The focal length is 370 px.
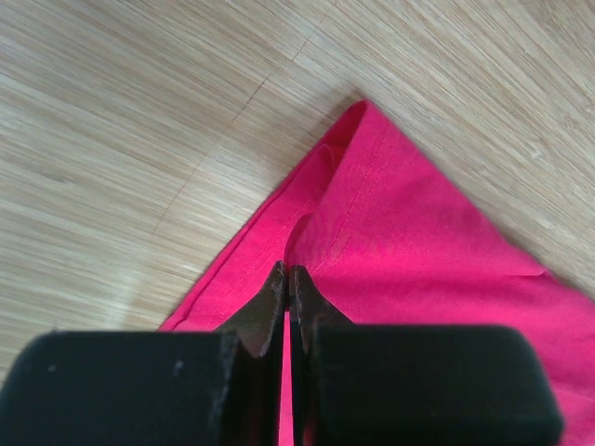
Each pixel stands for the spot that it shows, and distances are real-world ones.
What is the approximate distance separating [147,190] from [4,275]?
0.100 metres

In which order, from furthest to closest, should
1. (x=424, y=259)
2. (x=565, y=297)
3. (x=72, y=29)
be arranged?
(x=565, y=297)
(x=424, y=259)
(x=72, y=29)

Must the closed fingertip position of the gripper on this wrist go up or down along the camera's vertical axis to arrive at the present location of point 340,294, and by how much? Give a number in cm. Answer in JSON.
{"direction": "down", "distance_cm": 2.9}

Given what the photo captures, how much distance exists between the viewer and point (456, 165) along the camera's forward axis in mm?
205

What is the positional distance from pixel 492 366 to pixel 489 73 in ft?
0.608

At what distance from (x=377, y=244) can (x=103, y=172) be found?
156 millimetres

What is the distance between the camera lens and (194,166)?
18.2 cm

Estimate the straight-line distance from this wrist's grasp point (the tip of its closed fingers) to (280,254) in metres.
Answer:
0.071

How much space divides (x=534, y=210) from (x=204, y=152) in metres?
0.209

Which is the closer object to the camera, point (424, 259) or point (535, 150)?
point (535, 150)

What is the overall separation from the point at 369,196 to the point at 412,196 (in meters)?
0.026

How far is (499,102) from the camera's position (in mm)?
187

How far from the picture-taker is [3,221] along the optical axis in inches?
7.19

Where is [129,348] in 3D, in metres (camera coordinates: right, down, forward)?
(-0.015, 0.011, 0.033)

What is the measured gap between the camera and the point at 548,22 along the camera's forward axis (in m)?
0.167

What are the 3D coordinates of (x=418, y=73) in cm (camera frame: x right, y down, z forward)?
(5.7, -7.2, 17.2)

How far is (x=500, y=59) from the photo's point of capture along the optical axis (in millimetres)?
173

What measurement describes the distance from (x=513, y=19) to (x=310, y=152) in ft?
0.360

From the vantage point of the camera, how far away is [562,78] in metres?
0.184

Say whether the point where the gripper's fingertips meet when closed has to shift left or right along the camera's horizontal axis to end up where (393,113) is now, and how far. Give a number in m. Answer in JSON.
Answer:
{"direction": "right", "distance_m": 0.051}

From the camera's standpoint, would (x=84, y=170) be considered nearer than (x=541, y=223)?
Yes

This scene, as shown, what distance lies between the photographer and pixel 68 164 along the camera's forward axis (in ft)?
0.562

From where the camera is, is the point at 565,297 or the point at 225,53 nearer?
the point at 225,53

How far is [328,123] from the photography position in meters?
0.179

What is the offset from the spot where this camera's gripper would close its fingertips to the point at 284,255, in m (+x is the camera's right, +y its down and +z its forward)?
(-0.005, 0.000, 0.072)

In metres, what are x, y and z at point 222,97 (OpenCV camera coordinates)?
(-0.034, -0.058, 0.164)

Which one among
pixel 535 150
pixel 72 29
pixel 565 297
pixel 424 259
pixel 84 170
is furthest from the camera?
pixel 565 297
